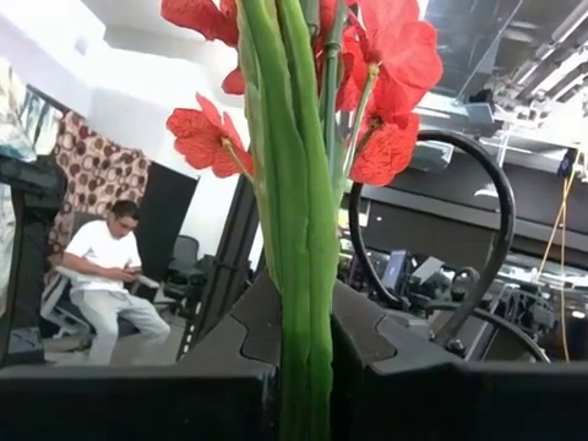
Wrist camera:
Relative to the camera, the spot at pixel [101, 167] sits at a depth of 3.40m.
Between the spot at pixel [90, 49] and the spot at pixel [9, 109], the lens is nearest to the spot at pixel [9, 109].
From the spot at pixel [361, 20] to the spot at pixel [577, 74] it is 3.68m.
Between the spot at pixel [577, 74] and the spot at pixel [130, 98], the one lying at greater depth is the spot at pixel [130, 98].
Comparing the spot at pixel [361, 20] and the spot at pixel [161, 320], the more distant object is the spot at pixel [161, 320].
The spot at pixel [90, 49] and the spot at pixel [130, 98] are 0.74m apart.
